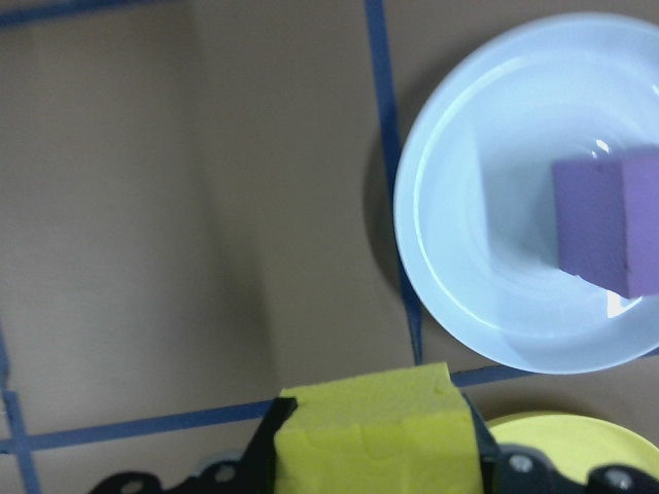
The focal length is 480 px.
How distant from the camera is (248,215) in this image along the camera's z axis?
0.267 metres

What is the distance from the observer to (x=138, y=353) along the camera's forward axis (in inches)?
10.96

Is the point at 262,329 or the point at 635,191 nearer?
the point at 635,191

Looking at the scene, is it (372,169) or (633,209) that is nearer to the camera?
(633,209)

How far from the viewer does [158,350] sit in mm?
278

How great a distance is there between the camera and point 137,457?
0.945 ft

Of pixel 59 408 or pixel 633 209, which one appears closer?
pixel 633 209

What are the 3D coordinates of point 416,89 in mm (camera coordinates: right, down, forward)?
(44, -85, 256)

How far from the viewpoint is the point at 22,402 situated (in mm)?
283

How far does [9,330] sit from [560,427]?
0.327m

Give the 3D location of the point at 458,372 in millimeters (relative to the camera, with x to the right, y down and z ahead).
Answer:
(74, 74, 280)

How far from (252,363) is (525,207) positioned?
0.178 m

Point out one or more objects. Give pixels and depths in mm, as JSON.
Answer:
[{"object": "pale blue plate", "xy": [484, 309], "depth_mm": 267}, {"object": "yellow plate", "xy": [587, 432], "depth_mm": 279}, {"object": "yellow block", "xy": [375, 436], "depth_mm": 116}]

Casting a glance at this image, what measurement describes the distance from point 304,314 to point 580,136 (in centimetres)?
18.0

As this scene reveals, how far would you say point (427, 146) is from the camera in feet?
0.824

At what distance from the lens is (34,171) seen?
263 millimetres

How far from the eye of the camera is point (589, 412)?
0.934 feet

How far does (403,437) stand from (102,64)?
245mm
